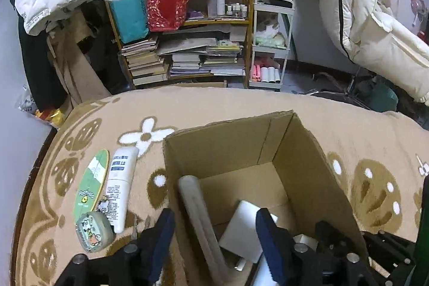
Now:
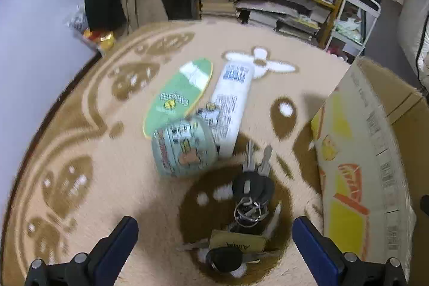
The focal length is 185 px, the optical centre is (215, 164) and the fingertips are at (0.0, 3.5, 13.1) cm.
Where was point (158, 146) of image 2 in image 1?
[79, 233]
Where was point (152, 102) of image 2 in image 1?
[75, 198]
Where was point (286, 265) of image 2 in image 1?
out of view
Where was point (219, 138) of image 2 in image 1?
[112, 220]
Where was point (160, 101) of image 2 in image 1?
[79, 197]
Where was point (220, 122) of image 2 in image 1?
[110, 208]
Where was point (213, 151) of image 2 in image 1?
[104, 233]
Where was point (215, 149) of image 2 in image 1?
[108, 230]
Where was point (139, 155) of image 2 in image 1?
[76, 237]
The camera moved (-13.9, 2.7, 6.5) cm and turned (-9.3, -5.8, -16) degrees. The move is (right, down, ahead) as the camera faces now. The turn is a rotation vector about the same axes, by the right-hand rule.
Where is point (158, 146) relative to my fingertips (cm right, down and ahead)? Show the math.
In image 1: (79, 233)
Lens distortion: too large to triangulate
Depth ≈ 16.4 cm
Right of the camera ≈ -5.2 cm
Down from the camera ≈ -1.7 cm
Offset = (right, down, depth) - fingertips = (-5.2, -1.7, 16.4) - (0.0, 3.5, 13.1) = (-5.2, -5.2, 3.3) cm
Would closing now pinch that exact spot? no
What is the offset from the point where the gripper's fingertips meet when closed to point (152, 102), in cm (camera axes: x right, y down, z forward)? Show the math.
In image 1: (75, 198)
Lens distortion: too large to triangulate
Depth ≈ 20.6 cm
Right of the camera ≈ -7.6 cm
Down from the camera ≈ -7.5 cm
Offset = (right, down, depth) - fingertips = (-7.6, -7.5, 20.6) - (0.0, 3.5, 13.1) = (-7.6, -11.0, 7.5) cm
Would closing now pinch that exact spot? no
